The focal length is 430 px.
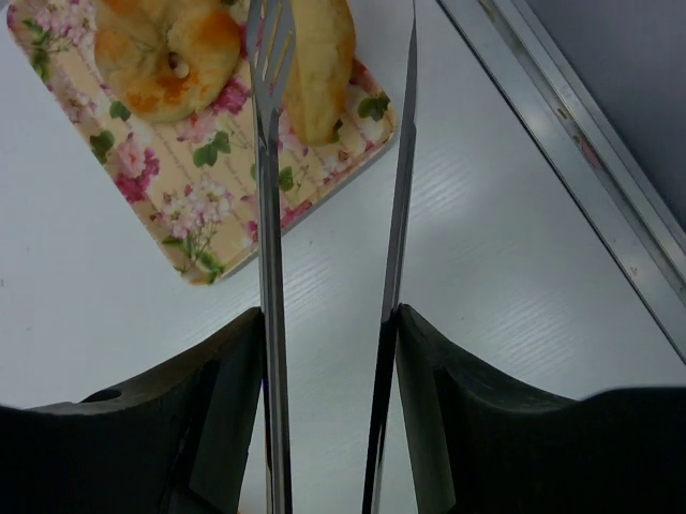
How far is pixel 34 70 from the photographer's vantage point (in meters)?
0.353

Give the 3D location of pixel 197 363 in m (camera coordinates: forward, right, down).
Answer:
(0.093, -0.032, 0.023)

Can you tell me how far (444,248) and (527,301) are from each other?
72mm

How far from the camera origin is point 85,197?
0.370 metres

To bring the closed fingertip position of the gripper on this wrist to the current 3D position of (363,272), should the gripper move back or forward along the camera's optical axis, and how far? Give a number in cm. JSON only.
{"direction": "forward", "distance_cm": 18.2}

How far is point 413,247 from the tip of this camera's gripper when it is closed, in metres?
0.185

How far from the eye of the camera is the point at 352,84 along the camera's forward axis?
0.319m

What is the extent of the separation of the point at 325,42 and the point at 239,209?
14.6cm

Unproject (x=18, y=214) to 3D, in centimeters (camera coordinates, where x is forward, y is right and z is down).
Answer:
(38.3, -29.9, -4.2)

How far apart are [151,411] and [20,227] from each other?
42.1 cm

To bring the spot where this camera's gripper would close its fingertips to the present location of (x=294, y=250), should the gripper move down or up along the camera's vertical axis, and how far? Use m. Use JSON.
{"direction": "up", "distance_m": 0.027}

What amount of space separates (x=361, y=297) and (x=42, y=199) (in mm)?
301

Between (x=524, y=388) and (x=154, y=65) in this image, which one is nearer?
(x=524, y=388)

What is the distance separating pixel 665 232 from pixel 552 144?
3.89 inches

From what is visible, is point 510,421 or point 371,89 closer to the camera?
point 510,421

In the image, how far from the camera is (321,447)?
1.142ft

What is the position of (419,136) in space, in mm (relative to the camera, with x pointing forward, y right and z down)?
(316, 56, -92)

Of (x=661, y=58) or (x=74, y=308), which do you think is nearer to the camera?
(x=661, y=58)

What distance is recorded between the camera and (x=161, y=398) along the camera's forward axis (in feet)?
0.234

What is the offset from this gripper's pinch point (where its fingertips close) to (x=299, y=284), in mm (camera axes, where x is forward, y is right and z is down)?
(192, -31, 0)

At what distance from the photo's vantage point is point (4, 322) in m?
0.395

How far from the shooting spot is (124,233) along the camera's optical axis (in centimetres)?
36.5

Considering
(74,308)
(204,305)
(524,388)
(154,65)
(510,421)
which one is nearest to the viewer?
(510,421)

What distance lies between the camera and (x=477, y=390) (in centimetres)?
7.5

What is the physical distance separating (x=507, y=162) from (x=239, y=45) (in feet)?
0.715

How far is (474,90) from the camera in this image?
1.007 ft

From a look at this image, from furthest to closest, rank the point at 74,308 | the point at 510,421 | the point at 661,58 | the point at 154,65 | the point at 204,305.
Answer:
the point at 74,308
the point at 204,305
the point at 154,65
the point at 661,58
the point at 510,421
